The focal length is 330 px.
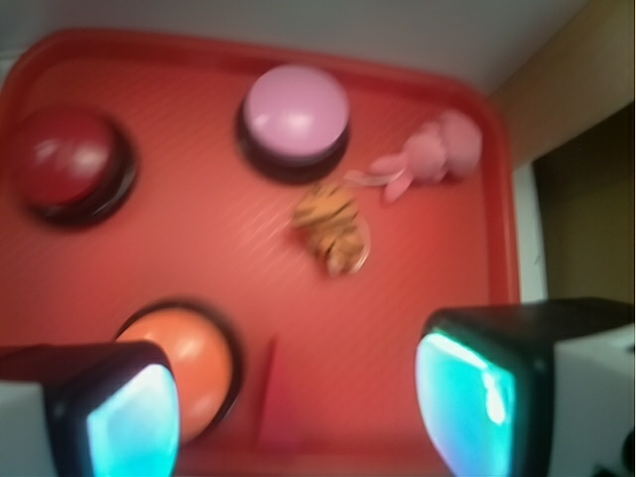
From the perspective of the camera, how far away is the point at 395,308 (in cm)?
24.5

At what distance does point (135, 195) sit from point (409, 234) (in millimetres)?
208

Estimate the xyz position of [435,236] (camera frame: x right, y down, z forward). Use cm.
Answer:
(10.8, -0.6, 26.2)

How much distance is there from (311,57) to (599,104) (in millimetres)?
205

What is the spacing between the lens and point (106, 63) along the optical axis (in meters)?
0.250

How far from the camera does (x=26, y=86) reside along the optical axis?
23.5 cm

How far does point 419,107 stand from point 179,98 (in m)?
0.202

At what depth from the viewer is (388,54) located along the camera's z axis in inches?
10.15

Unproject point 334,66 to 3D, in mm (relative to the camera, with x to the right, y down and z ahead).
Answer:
(26, -144, 262)

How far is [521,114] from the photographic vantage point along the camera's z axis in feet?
0.817

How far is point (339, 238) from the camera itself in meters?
0.218

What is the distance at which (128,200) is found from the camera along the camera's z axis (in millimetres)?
230

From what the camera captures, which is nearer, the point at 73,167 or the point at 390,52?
the point at 73,167

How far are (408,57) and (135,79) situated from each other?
0.220m

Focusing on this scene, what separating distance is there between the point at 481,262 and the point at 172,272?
0.240m

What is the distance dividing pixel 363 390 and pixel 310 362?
4.3 cm

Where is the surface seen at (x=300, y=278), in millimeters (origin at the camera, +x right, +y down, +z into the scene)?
(-1, 26, 238)

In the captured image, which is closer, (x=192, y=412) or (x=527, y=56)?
(x=192, y=412)

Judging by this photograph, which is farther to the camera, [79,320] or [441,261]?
[441,261]

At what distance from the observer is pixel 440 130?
0.795ft

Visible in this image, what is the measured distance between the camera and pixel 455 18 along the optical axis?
0.220 meters
